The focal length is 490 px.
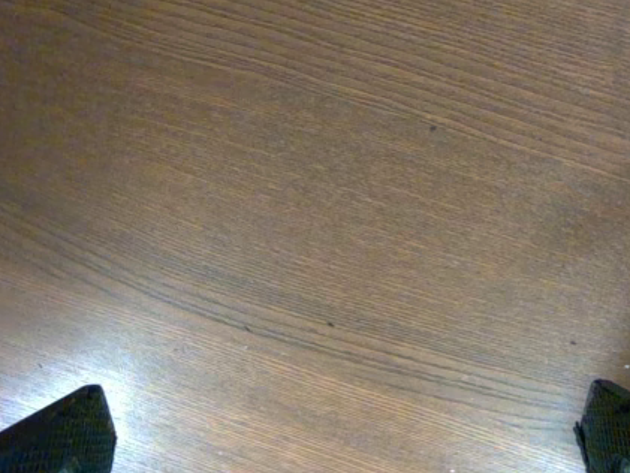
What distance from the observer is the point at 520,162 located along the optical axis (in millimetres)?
289

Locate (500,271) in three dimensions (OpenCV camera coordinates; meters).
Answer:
(0.117, 0.022, 0.298)

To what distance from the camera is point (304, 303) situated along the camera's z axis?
32.5 cm

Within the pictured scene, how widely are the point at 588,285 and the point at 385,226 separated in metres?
0.131

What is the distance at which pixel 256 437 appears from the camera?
13.46 inches

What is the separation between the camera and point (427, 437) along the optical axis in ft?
1.044

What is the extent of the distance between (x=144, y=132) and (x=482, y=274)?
0.793 ft

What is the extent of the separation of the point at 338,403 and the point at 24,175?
0.271m

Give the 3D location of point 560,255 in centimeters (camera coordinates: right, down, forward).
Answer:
(15.2, 1.2, 29.0)

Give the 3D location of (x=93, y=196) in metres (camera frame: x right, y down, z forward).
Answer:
(-0.152, -0.027, 0.347)

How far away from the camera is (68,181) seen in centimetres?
35.0

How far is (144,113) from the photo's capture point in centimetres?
33.4

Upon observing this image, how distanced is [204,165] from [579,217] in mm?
242

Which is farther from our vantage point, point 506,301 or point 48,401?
point 48,401

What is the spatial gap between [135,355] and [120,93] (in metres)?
0.181

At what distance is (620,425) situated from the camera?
0.078 m

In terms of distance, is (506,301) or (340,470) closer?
(506,301)

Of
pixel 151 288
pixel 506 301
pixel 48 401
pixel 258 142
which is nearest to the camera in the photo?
pixel 506 301

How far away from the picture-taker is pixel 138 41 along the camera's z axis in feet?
1.083

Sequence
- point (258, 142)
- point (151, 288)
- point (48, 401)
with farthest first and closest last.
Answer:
point (48, 401) > point (151, 288) > point (258, 142)

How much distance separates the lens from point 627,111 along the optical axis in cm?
27.4

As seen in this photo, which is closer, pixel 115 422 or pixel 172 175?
pixel 172 175
